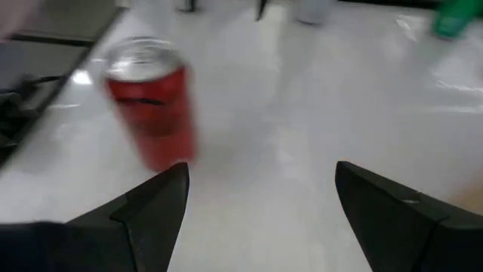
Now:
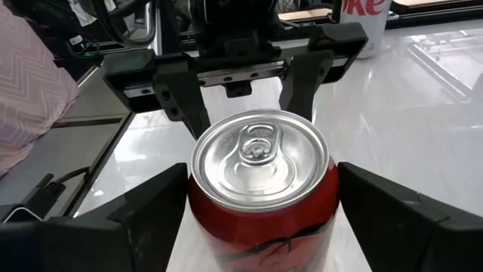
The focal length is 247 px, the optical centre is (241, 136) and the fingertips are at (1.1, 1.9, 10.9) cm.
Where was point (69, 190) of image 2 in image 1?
[44, 90]
